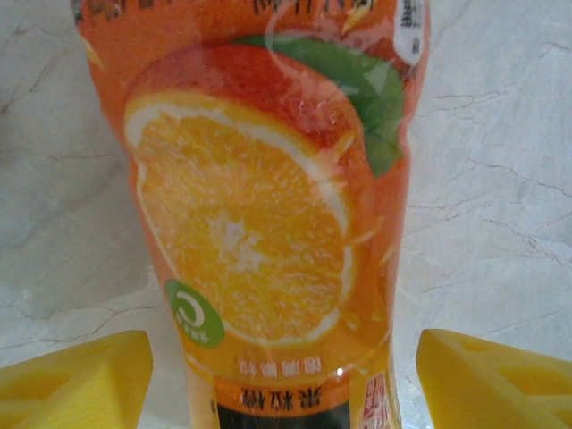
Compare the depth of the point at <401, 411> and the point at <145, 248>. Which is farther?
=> The point at <401, 411>.
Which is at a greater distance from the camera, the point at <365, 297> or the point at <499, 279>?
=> The point at <499, 279>.
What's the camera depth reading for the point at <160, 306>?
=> Approximately 114 mm.
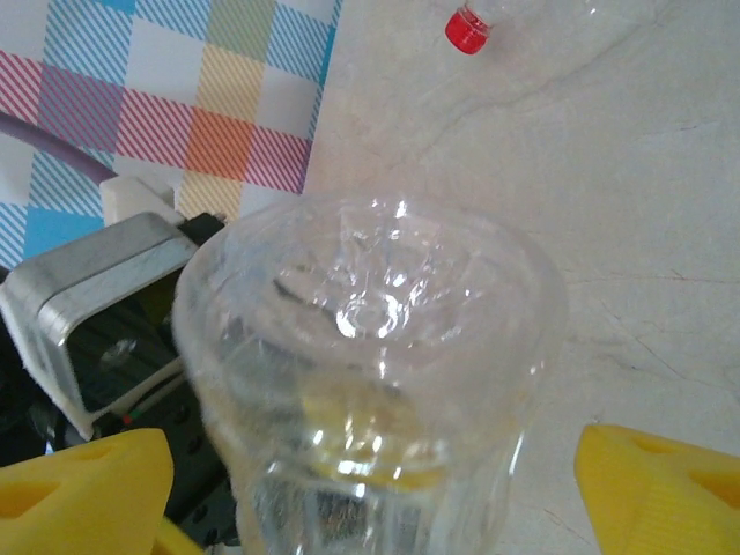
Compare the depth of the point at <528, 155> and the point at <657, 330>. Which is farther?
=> The point at <528, 155>.
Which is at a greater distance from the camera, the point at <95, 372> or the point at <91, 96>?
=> The point at <91, 96>.
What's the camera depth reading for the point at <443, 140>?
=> Approximately 411 mm.
